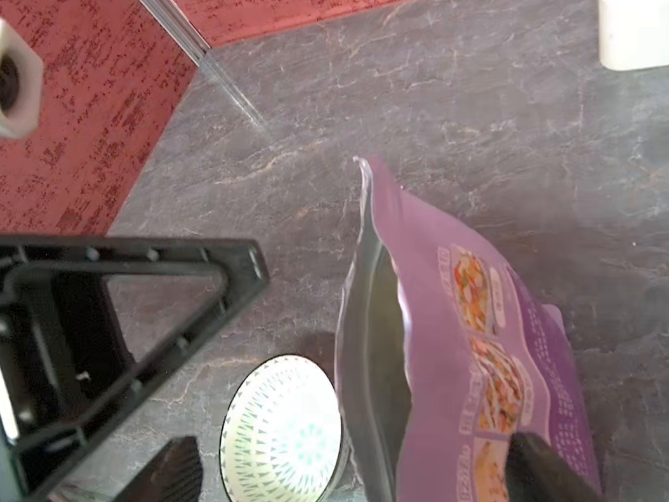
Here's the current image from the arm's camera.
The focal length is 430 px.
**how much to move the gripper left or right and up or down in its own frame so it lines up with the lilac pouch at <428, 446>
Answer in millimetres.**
The alignment correction needed for the lilac pouch at <428, 446> in the tool frame is 26 millimetres right and 39 millimetres down.

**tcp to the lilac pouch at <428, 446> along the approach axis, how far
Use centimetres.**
3.3 centimetres or so.

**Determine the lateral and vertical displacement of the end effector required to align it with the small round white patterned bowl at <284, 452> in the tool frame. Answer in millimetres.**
Move the gripper 57 millimetres left and 255 millimetres down.

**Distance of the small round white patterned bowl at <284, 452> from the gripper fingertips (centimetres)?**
Close to 32.3 centimetres.

